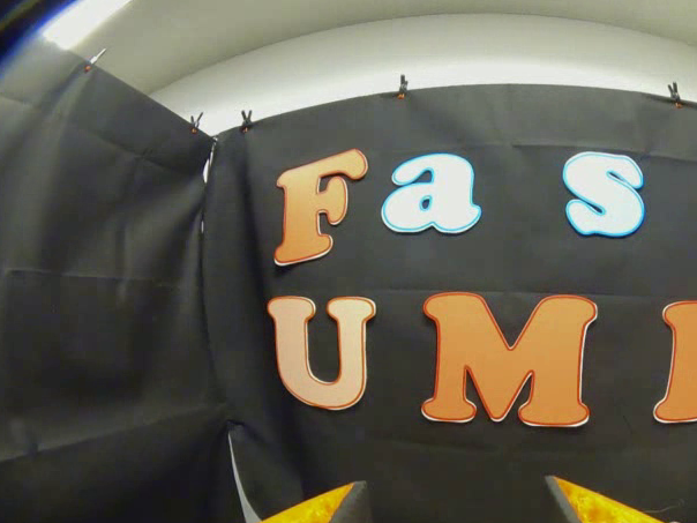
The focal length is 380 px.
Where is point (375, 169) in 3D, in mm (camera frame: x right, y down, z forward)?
(59, -274, 937)

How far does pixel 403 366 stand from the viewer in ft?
2.58

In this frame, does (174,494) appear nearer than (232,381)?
Yes

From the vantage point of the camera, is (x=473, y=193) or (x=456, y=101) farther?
(x=456, y=101)

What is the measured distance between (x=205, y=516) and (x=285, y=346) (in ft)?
2.19

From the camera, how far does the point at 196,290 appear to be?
1.08m

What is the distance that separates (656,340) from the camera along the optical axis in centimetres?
55.3

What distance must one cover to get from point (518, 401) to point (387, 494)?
1.449 ft

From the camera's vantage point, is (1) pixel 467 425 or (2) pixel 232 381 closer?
(1) pixel 467 425

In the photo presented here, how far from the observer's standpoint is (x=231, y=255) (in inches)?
44.03

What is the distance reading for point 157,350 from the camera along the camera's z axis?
878 mm

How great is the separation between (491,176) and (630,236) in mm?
357

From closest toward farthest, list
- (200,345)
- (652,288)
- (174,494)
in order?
1. (652,288)
2. (174,494)
3. (200,345)

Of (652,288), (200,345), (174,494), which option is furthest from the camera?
(200,345)

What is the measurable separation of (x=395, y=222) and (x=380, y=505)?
0.81 meters

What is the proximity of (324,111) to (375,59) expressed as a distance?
25.7 centimetres

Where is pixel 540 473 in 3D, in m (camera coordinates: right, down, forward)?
(0.398, 0.521, 0.591)

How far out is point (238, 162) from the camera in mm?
1197

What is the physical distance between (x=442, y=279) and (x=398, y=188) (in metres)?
0.29

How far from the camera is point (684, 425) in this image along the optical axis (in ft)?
1.53

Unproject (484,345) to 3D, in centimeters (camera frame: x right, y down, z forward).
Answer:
(28.0, 19.7, 70.9)

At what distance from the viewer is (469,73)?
2.953 feet

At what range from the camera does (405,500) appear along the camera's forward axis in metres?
0.72
